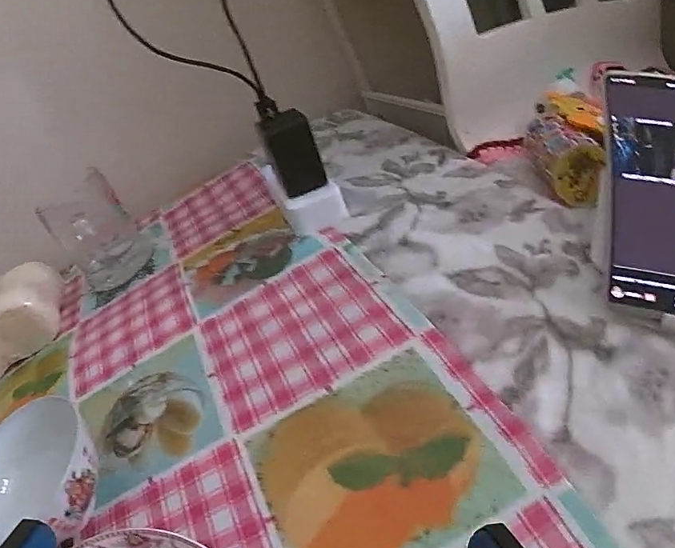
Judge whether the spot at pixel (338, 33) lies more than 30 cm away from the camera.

yep

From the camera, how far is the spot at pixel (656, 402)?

It's roughly 20.3 cm from the lens.

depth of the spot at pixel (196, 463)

Approximately 26.3 cm.

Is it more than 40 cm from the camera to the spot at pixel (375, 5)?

yep

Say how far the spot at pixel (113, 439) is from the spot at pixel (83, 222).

Somewhere around 21.4 cm.

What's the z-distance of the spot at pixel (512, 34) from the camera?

It's roughly 42.3 cm from the lens.

